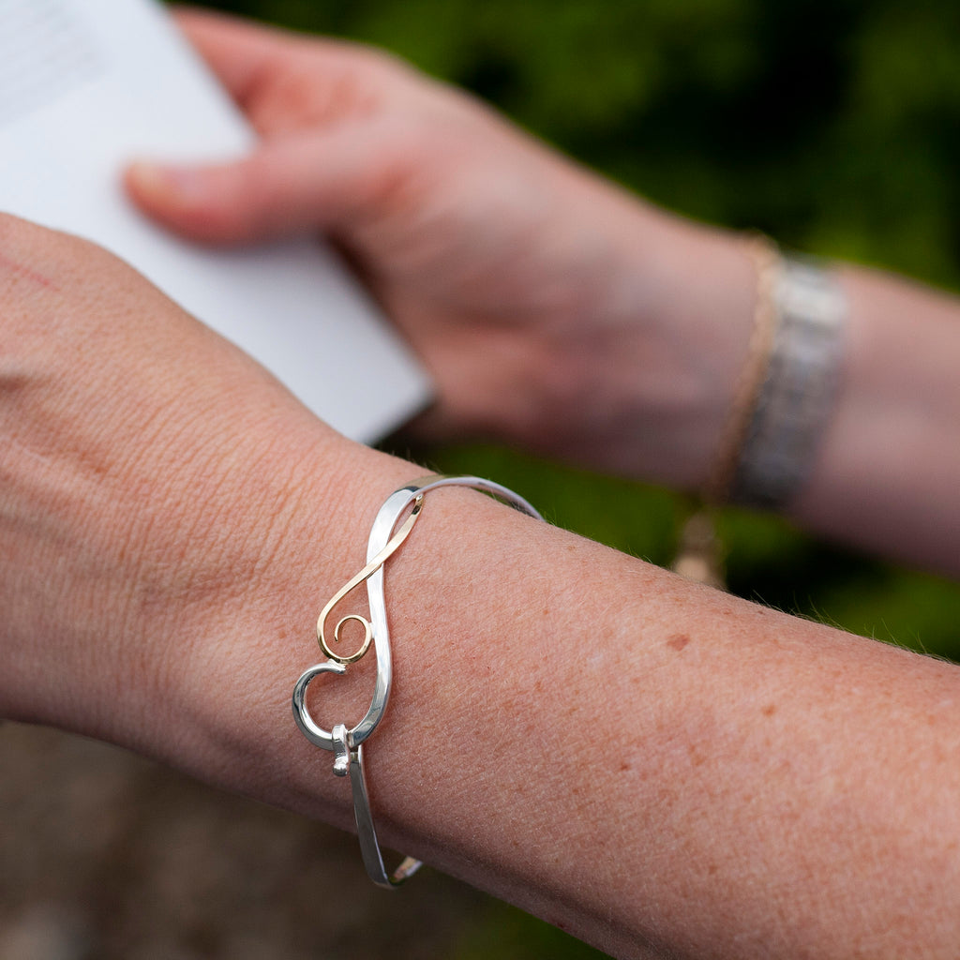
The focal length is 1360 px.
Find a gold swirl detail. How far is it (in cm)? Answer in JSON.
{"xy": [355, 584], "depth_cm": 20.5}
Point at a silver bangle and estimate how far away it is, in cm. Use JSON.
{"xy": [379, 640], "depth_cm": 20.2}
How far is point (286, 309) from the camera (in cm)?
28.7
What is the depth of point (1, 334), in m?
0.212
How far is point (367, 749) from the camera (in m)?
0.208
